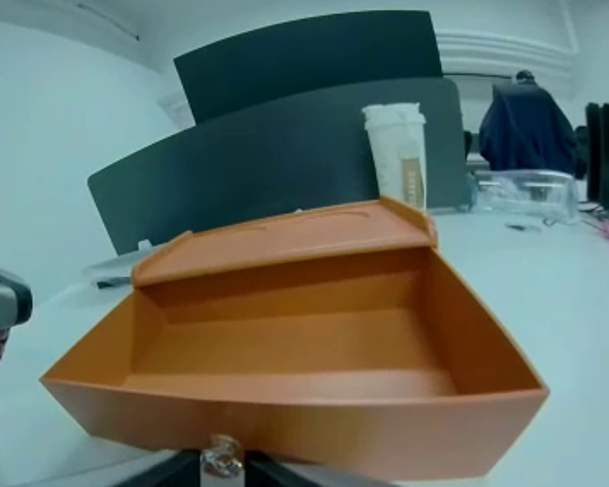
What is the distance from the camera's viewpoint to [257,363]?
0.569ft

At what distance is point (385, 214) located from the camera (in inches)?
10.37

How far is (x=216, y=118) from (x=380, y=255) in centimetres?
45.0

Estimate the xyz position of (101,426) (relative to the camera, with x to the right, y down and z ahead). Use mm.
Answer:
(-125, 112, 100)

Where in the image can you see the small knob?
[223, 457]

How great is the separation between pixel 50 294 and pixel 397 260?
156.7 cm

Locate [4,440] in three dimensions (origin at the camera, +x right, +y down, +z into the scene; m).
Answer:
(-0.260, 0.160, 0.080)

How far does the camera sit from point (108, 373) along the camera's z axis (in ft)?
0.477

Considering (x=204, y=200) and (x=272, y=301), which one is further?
(x=204, y=200)

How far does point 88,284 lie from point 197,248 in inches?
20.58

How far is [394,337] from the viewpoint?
0.188m

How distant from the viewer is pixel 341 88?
1.589ft

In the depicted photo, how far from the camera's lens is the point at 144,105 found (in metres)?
2.425

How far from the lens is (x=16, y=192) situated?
85.3 centimetres

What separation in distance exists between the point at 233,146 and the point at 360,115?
0.802ft

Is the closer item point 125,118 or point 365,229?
point 365,229

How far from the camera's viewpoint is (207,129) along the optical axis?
1.645 feet

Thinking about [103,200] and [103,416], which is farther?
[103,200]
